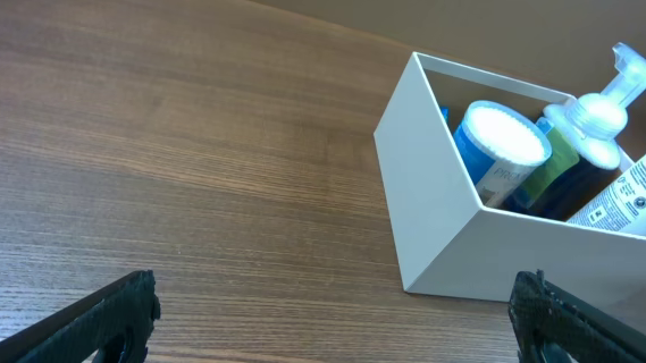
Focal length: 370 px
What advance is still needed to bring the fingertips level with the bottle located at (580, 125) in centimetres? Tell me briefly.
The bottle located at (580, 125) is 22.0 cm ahead.
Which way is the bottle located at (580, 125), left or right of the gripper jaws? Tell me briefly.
Should be right.
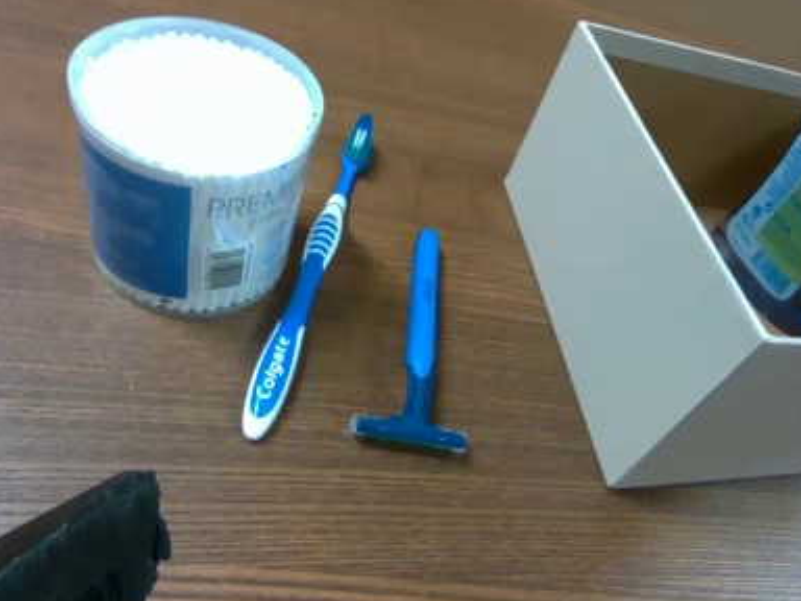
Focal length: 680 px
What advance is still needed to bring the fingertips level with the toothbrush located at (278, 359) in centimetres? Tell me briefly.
The toothbrush located at (278, 359) is 13.6 cm ahead.
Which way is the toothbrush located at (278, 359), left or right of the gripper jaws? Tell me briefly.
Should be left.
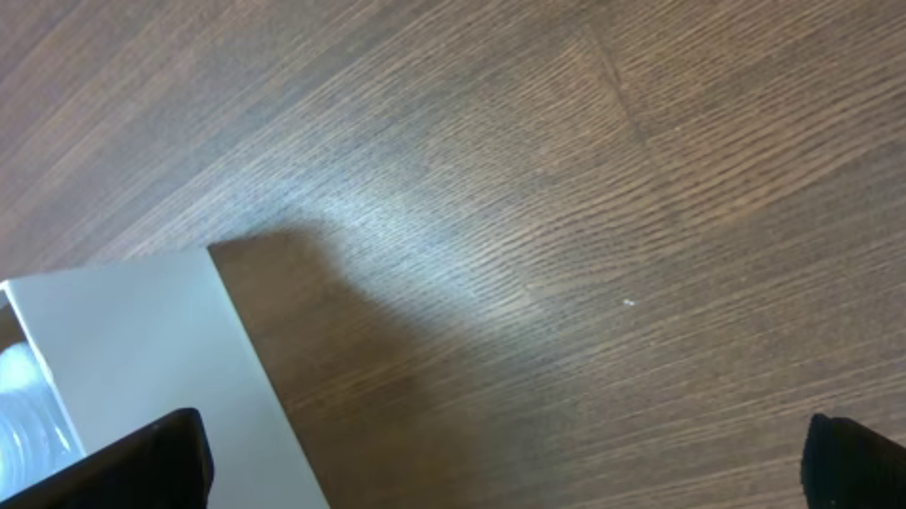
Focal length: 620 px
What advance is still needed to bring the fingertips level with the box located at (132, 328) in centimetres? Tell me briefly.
The box is 17.1 cm ahead.
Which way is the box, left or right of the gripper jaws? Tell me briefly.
Should be left.
